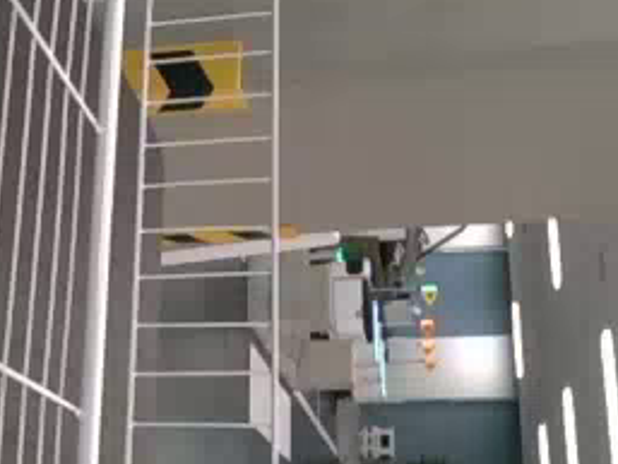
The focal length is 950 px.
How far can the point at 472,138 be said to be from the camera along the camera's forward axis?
188.3 centimetres

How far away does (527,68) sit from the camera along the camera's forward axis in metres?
1.689

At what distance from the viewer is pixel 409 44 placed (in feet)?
5.596

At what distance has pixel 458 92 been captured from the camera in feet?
5.761

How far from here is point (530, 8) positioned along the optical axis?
169.2 centimetres

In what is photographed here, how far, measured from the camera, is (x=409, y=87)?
1737mm

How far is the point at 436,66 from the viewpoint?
168.8 centimetres
